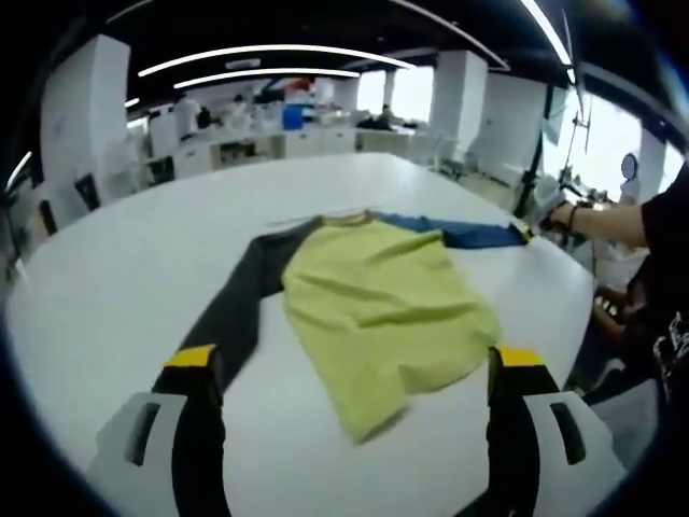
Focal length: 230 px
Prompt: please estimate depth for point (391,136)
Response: 269 centimeters

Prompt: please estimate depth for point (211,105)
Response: 423 centimeters

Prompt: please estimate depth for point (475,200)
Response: 70 centimeters

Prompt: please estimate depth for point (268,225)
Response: 47 centimeters

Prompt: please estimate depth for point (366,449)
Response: 16 centimeters

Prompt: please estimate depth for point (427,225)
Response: 51 centimeters

